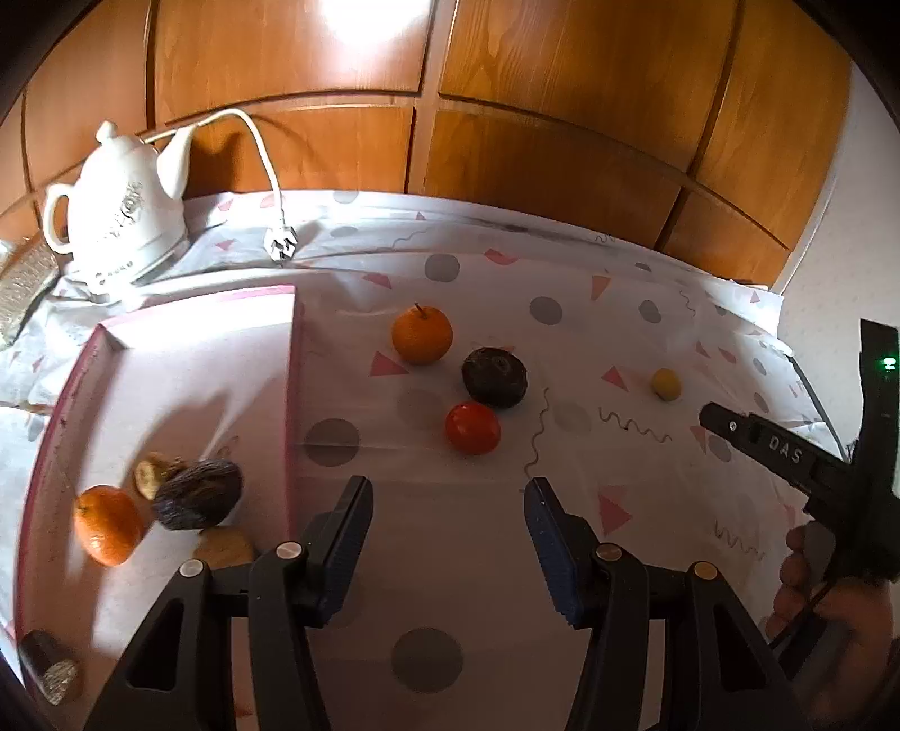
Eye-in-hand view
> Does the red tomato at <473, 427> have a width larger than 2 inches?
No.
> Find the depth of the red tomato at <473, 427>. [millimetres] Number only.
183
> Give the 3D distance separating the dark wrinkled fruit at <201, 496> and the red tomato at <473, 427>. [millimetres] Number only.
137
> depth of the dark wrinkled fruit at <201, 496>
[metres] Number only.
0.108
